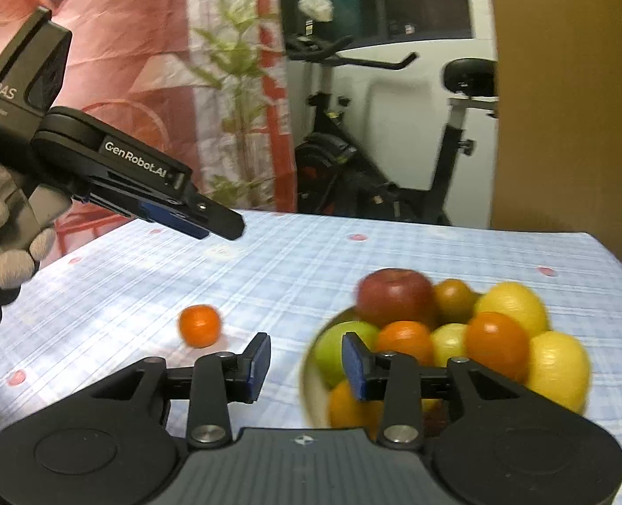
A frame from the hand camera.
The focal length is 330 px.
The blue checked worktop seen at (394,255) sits 404 mm from the camera.
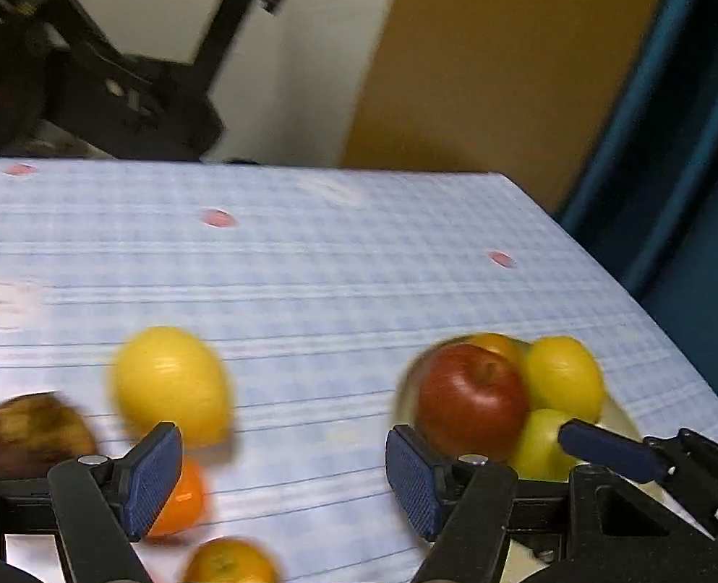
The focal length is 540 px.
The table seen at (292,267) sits 400 mm from the camera.
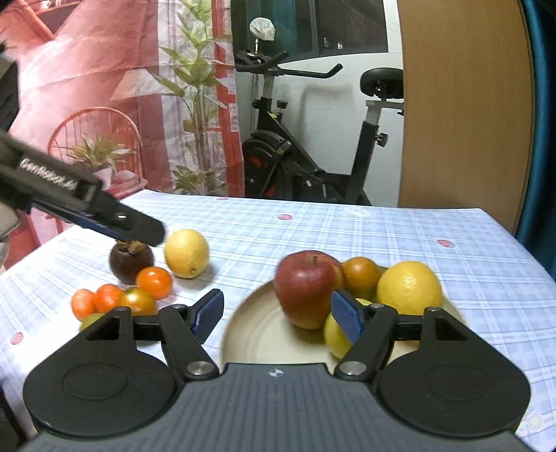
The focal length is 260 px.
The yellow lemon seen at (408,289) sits 178 mm from the camera.
